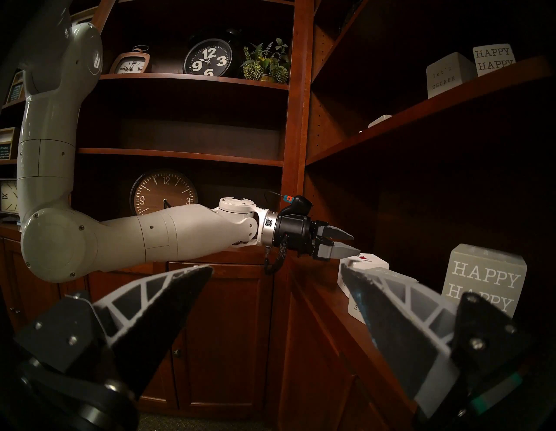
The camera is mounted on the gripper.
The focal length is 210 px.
**How far does the GROW cube @ <365, 259> lie from the point of view of this shot? I need it in inches. Roughly is fine. Write numbers in words.**
seventeen inches

**which one is more distant the surface at <250, 180> or the surface at <287, 171>**
the surface at <250, 180>

**Compare the depth of the surface at <183, 154> and the surface at <161, 241>; which is closer to the camera?**
the surface at <161, 241>

**Where along the depth axis is the surface at <315, 33>, counting from the camera? I need it in inches. Roughly is fine. Write numbers in words.**
twenty-four inches

**I'd like to know the distance between the surface at <250, 180> and the GROW cube @ <365, 259>. I need it in inches. Roughly is fine. Write numbers in words.**
twenty-two inches

**farther from camera: the surface at <149, 188> or the surface at <219, 142>?**
the surface at <219, 142>

**Find the real distance, not the image one, between the surface at <183, 154> and the surface at <287, 171>. I need it in inches. Roughly is fine. Write numbers in words.**
thirteen inches

